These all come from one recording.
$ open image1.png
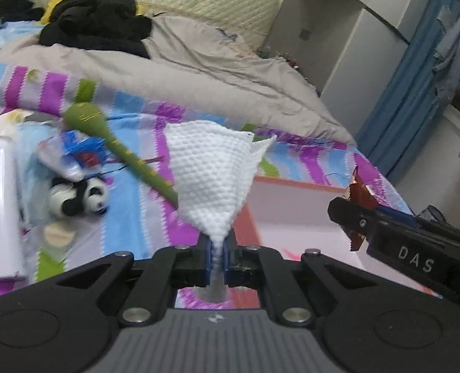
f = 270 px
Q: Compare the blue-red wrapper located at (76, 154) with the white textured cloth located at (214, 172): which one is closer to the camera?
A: white textured cloth
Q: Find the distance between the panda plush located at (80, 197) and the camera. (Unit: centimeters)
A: 39.0
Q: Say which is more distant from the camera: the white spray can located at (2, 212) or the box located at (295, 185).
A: box
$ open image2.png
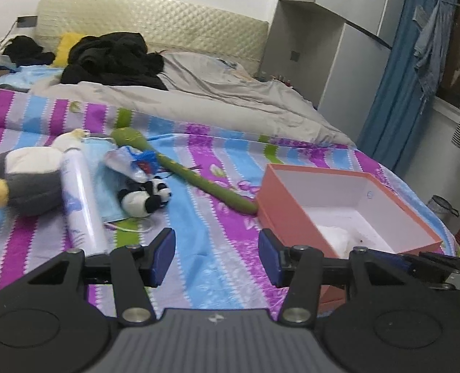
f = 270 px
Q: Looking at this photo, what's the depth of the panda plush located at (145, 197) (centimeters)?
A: 50.9
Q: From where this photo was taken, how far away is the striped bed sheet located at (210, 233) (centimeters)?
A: 54.2
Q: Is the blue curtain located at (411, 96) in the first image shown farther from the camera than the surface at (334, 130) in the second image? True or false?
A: true
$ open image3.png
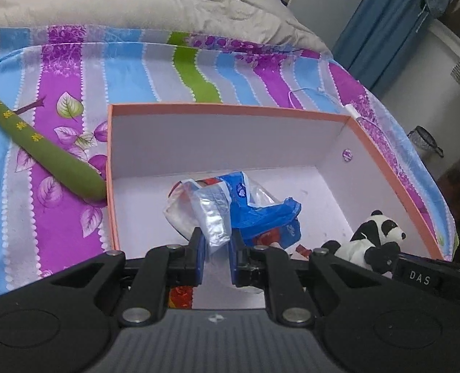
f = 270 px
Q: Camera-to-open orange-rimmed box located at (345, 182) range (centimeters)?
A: 40.4
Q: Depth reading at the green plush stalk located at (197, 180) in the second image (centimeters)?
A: 66.6
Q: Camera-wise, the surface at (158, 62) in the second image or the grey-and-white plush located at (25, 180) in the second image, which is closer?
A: grey-and-white plush located at (25, 180) in the second image
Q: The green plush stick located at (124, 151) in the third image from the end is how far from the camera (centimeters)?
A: 54.8
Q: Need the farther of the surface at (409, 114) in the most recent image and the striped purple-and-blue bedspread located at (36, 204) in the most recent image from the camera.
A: surface at (409, 114) in the most recent image
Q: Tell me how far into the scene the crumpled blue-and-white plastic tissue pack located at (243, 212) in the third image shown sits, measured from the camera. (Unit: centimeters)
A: 15.3
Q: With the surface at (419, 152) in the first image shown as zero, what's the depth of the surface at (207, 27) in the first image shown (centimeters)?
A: -95.1
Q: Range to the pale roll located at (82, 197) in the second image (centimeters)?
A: 41.5
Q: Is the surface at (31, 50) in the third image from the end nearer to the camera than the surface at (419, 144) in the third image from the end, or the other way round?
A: surface at (31, 50) in the third image from the end
